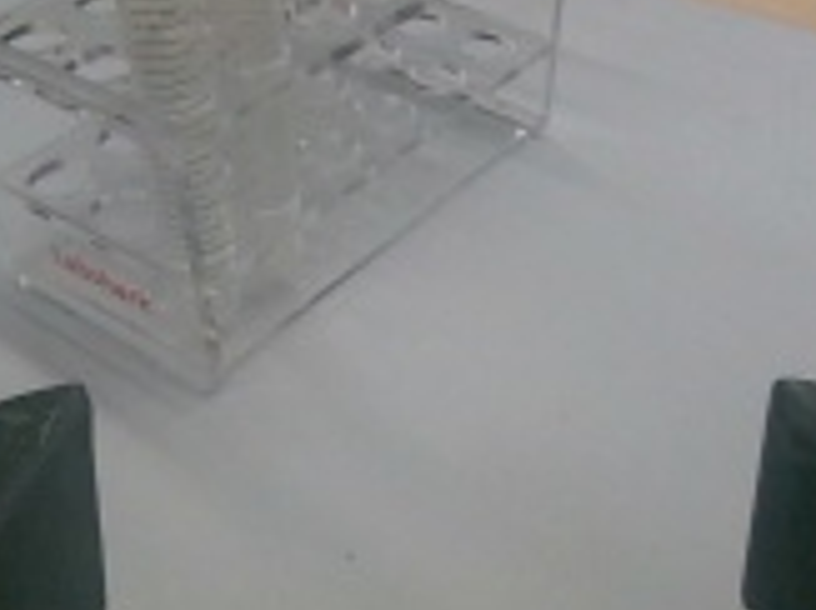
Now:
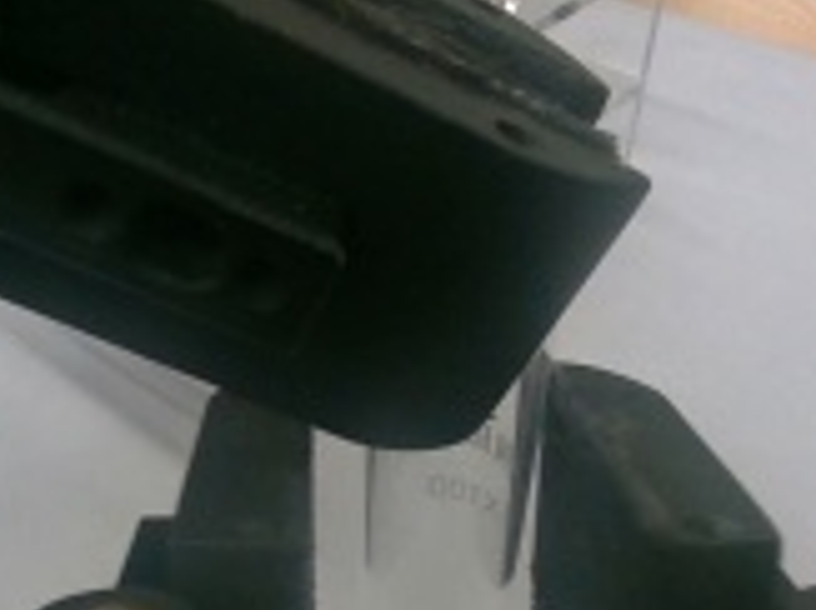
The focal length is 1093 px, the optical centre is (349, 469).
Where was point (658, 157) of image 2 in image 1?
[570, 110]
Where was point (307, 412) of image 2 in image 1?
moved
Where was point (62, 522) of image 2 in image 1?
hidden
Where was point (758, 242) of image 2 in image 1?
[668, 192]
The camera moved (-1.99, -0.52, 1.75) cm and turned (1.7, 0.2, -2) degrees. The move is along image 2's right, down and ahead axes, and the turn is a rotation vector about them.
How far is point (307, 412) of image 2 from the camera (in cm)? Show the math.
Match in image 1: it moved, so can't triangulate
Depth by eye ≈ 9.9 cm
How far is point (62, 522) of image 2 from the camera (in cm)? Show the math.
Match in image 1: hidden, so can't triangulate
Depth by eye ≈ 23.8 cm
